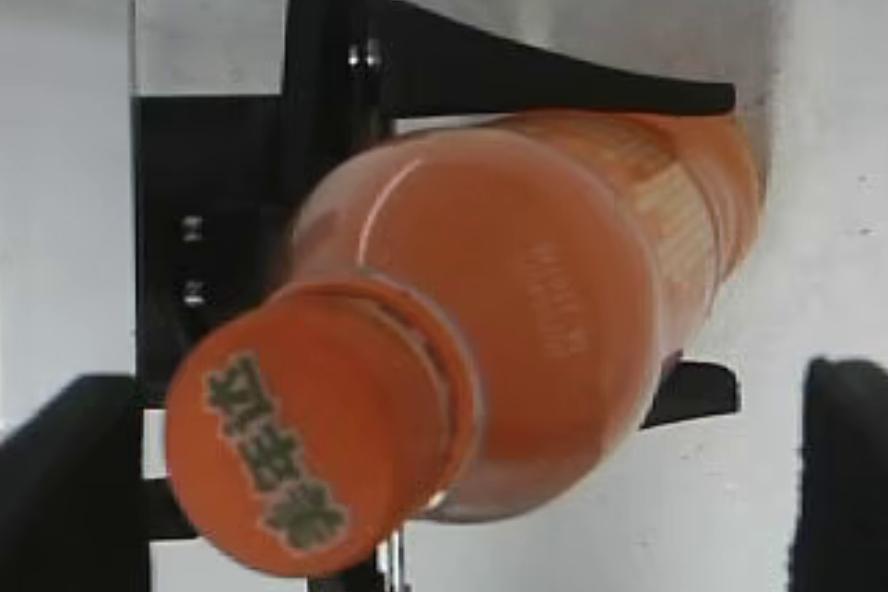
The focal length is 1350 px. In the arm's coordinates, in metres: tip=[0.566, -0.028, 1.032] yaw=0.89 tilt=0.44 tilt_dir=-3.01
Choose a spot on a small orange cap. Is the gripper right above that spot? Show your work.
Small orange cap: at (311, 410)
Where the gripper would land: (626, 311)
Gap right in the image ≈ -0.021 m
Gap up in the image ≈ -0.001 m
Image right, in the arm's axes = (cos(yaw), sin(yaw)) = (cos(0.89), sin(0.89)) = (0.629, 0.777)
Image up, in the arm's axes = (-sin(yaw), cos(yaw)) = (-0.777, 0.629)
Move = gap right × image right + gap up × image up = -0.021 × (0.629, 0.777) + (-0.001) × (-0.777, 0.629) = (-0.012, -0.017) m
Target = tip + move = (0.566, -0.028) + (-0.012, -0.017) = (0.554, -0.045) m
Distance to move = √((-0.012)² + (-0.017)²) = 0.021 m
Lined up (within 0.02 m)? 0.021 ≥ 0.02, so no
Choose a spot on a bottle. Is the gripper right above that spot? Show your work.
Bottle: at (485, 308)
Where the gripper would land: (626, 311)
Gap right in the image ≈ -0.013 m
Gap up in the image ≈ 0.004 m
Image right, in the arm's axes = (cos(yaw), sin(yaw)) = (cos(0.89), sin(0.89)) = (0.629, 0.777)
Image up, in the arm's axes = (-sin(yaw), cos(yaw)) = (-0.777, 0.629)
Move = gap right × image right + gap up × image up = -0.013 × (0.629, 0.777) + 0.004 × (-0.777, 0.629) = (-0.011, -0.008) m
Target = tip + move = (0.566, -0.028) + (-0.011, -0.008) = (0.555, -0.036) m
Distance to move = √((-0.011)² + (-0.008)²) = 0.014 m
Lined up (within 0.02 m)? 0.014 < 0.02, so yes
